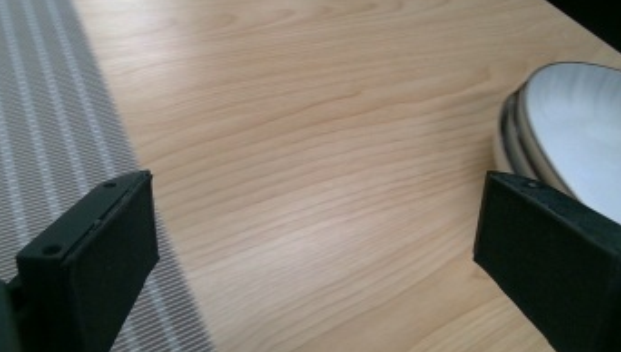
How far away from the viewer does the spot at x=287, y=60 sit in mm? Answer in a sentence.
The range from the camera to the spot at x=287, y=60 is 261 mm.
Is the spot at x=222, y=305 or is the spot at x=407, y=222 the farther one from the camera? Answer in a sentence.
From the camera's viewpoint, the farther of the spot at x=222, y=305 and the spot at x=407, y=222 is the spot at x=407, y=222.
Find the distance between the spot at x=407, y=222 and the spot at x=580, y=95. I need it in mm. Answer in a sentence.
Between the spot at x=407, y=222 and the spot at x=580, y=95, the distance is 161 mm.
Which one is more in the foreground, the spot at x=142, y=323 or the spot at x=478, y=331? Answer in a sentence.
The nearer to the camera, of the spot at x=142, y=323 and the spot at x=478, y=331, is the spot at x=142, y=323.
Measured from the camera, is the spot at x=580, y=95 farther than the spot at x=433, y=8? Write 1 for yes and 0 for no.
0
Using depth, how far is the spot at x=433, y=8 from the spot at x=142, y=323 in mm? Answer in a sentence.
Between the spot at x=433, y=8 and the spot at x=142, y=323, the distance is 357 mm.
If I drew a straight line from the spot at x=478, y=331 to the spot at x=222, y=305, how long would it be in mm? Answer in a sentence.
The distance from the spot at x=478, y=331 to the spot at x=222, y=305 is 113 mm.
